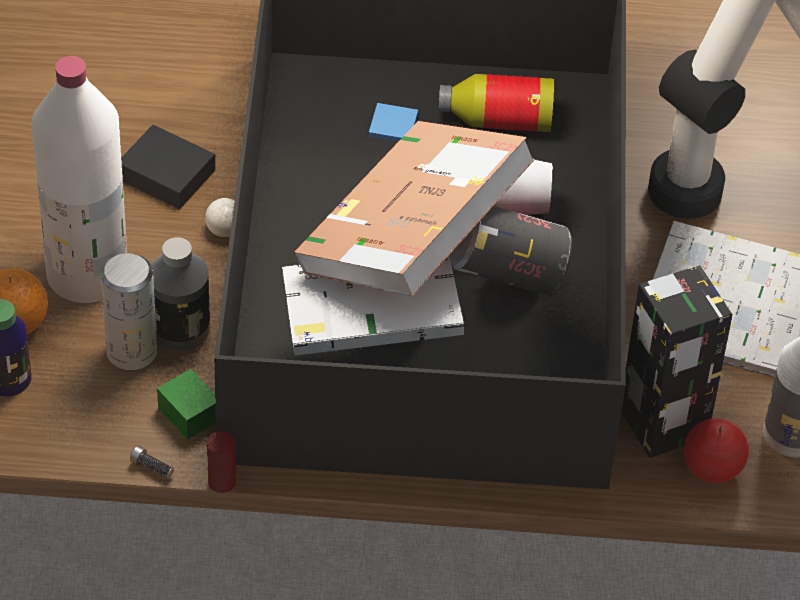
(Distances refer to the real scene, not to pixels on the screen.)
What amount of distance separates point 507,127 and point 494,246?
334 millimetres

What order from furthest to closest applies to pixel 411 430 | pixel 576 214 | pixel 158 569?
pixel 158 569
pixel 576 214
pixel 411 430

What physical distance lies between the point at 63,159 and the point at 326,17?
1.595 feet

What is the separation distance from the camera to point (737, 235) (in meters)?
2.962

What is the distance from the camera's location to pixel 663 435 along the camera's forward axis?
2.736m

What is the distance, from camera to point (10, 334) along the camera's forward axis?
2.720 metres

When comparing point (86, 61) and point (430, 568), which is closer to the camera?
point (86, 61)

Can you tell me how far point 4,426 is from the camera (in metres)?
2.756

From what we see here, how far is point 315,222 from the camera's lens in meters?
2.949

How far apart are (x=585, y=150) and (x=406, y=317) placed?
0.428 meters

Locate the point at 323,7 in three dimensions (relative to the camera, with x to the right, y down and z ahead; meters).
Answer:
(-0.087, -0.333, 3.059)

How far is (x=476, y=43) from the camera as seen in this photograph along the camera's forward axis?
10.133ft

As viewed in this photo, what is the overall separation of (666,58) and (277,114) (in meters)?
0.465

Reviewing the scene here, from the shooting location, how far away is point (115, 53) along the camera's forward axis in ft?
10.211

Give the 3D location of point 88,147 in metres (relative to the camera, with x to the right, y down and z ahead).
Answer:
(-0.312, -0.153, 2.690)

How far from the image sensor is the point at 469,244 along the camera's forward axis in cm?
272.2
